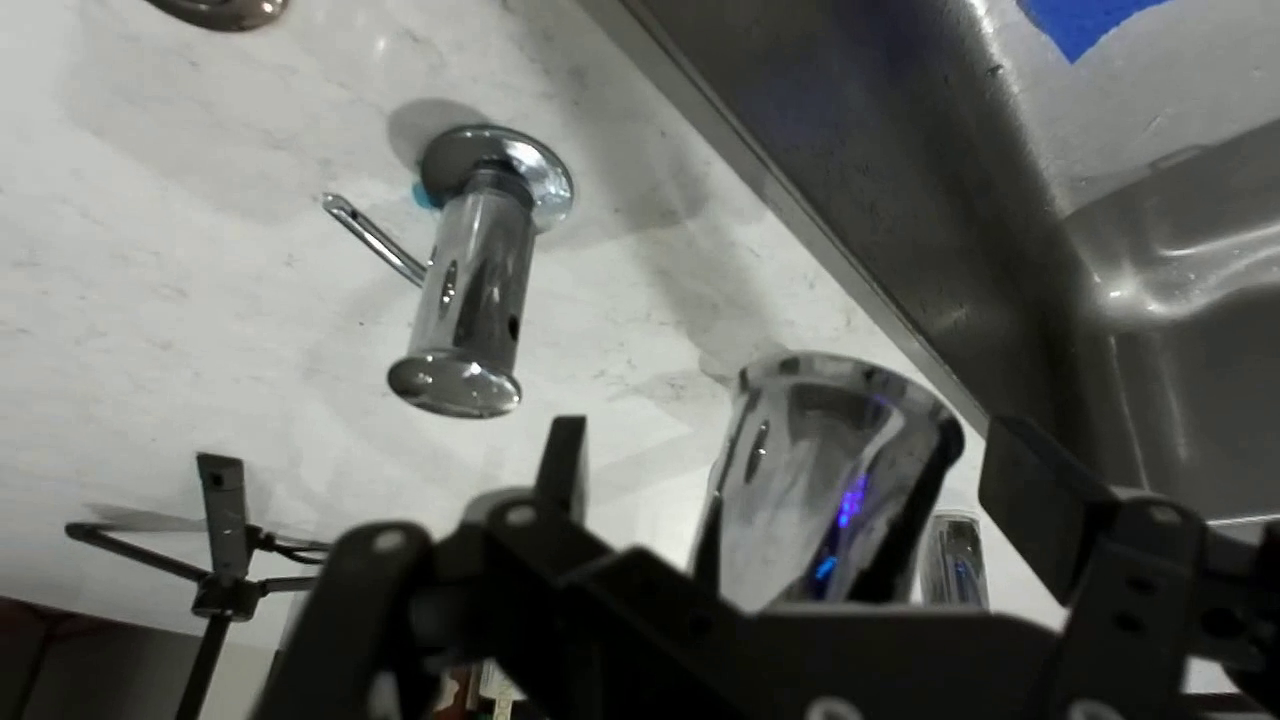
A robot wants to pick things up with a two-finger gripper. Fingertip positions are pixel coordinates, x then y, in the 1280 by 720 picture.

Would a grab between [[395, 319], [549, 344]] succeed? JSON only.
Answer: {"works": true}

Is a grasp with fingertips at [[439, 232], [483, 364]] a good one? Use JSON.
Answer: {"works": true}

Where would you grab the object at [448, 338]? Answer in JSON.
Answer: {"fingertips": [[425, 250], [520, 353]]}

